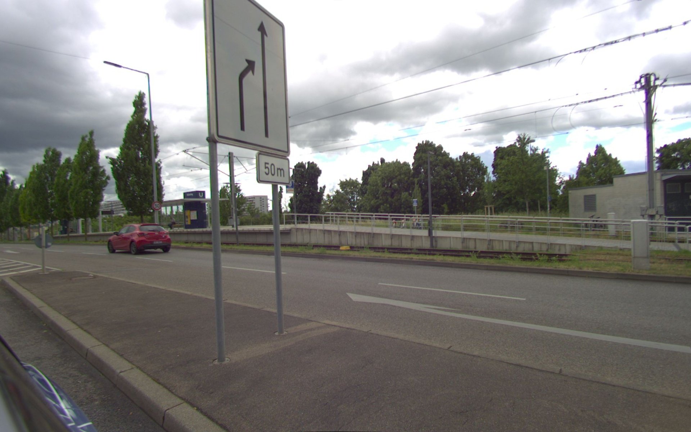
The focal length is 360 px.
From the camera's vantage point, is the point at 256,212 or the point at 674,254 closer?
the point at 674,254

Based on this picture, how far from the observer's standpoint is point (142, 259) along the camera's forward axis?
15126mm

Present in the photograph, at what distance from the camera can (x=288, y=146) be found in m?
4.43

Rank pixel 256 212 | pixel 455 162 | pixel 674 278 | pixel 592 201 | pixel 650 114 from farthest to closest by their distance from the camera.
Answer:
pixel 256 212 → pixel 455 162 → pixel 592 201 → pixel 650 114 → pixel 674 278

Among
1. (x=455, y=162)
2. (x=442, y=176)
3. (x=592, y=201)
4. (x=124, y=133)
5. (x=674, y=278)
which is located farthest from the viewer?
(x=455, y=162)

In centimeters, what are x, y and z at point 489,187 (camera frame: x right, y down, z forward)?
(1464, -257, 3528)

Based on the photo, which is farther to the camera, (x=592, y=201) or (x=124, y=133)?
(x=592, y=201)

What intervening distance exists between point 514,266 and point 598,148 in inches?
1625

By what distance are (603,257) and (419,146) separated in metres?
35.2

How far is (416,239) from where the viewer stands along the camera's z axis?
18567 mm

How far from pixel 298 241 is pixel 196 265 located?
37.7ft

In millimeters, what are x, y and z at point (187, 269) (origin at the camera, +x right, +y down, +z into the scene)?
(-4837, 1698, 11398)

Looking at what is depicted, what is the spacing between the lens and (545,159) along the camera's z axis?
2982 centimetres

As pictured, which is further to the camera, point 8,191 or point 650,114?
point 8,191

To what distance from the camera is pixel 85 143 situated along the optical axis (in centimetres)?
3256

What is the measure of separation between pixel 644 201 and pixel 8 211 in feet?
230

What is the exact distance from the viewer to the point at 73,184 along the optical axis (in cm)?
3223

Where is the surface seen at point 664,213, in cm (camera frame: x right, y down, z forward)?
(1677, -6, 1858)

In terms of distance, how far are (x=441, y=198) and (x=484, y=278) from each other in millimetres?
35620

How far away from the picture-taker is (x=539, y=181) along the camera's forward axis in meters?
30.8

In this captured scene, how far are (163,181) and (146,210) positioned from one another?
239cm

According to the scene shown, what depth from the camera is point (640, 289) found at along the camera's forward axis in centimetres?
689

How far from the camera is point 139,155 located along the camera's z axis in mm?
25723
